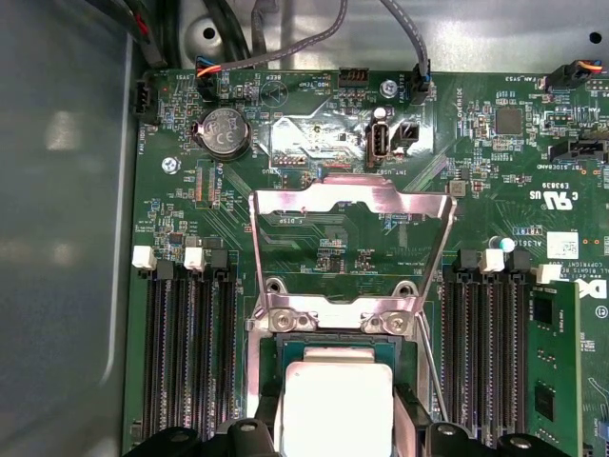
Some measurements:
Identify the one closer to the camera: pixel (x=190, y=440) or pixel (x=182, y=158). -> Pixel (x=190, y=440)
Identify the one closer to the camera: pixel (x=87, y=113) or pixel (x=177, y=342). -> Pixel (x=87, y=113)
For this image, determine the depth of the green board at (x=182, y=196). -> 0.164 m
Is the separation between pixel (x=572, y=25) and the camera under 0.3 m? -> Yes
